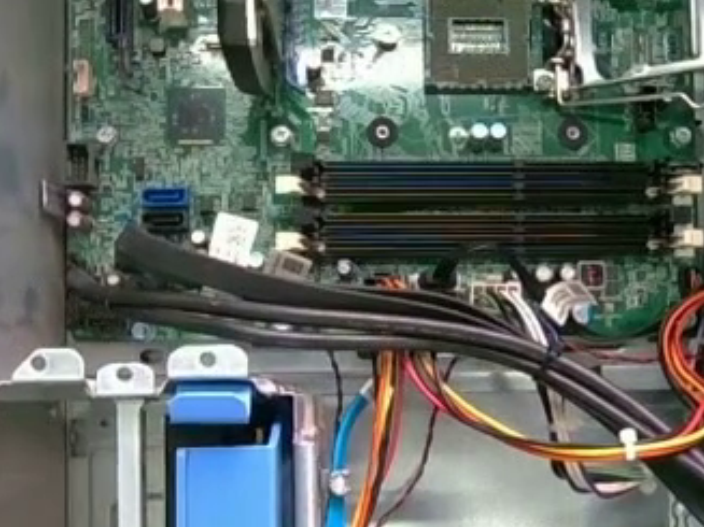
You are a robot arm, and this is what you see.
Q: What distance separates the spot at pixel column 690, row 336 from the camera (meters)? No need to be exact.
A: 0.31
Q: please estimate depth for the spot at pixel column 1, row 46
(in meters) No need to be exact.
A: 0.28
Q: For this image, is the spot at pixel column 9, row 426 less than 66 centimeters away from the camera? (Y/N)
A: Y.
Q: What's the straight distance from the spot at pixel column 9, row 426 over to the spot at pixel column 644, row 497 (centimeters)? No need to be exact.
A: 24
